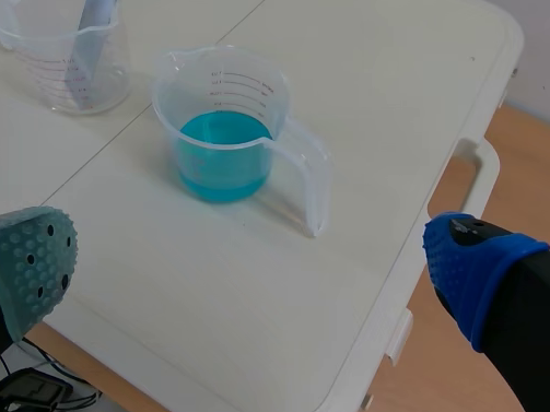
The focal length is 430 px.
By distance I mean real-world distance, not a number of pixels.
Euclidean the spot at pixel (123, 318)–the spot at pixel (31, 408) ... 11.5 inches
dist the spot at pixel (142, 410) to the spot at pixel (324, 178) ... 8.6 inches
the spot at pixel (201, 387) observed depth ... 10.9 inches
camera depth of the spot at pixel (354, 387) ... 11.3 inches
